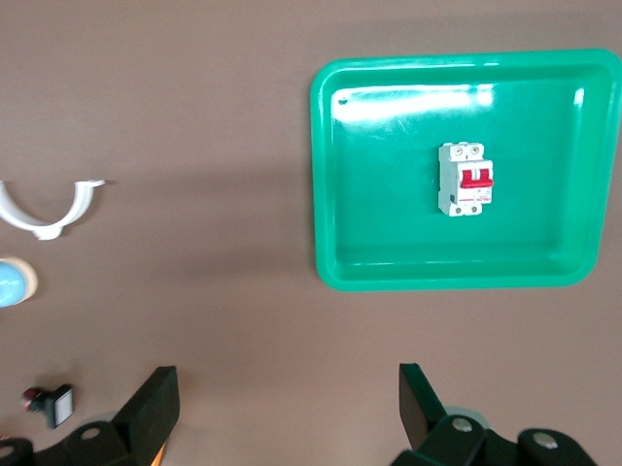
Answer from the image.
Judging by eye, the surface at (x=135, y=445) is 4.5in from the camera.
Judging by eye, the surface at (x=58, y=91) is 17.2in from the camera.
Judging by eye, the surface at (x=445, y=86) is 16.7in from the camera.
Judging by eye, the surface at (x=320, y=105) is 16.0in from the camera.
